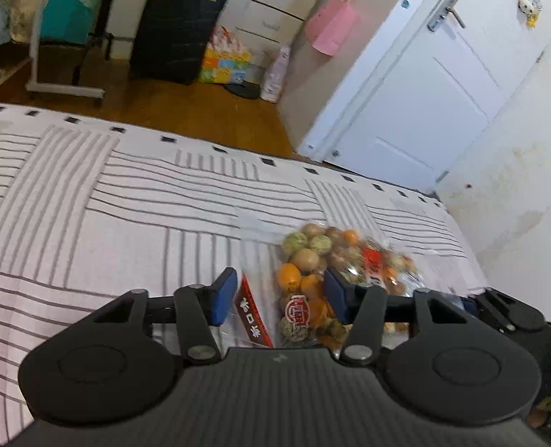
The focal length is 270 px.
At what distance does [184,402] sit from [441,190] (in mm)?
1831

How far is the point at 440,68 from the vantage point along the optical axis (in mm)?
861

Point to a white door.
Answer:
[418, 96]

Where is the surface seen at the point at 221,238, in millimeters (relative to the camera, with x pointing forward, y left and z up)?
(182, 37, -10)

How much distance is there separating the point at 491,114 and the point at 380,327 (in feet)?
5.569

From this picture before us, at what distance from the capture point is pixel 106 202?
156mm

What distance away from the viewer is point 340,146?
1.185m

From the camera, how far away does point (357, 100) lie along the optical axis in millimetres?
996

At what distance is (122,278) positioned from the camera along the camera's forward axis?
132 mm

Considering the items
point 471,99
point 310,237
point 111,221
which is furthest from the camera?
point 471,99

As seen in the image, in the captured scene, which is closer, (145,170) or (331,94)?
(145,170)

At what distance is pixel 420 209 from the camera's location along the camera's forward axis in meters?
0.370

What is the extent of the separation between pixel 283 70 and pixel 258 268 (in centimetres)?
142.6

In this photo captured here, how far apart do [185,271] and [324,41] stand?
1142 mm

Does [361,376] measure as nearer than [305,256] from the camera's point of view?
Yes

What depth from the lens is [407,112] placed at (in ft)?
3.447

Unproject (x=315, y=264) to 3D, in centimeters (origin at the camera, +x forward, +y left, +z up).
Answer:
(17.0, -2.6, -2.7)

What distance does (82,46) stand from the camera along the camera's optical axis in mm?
749
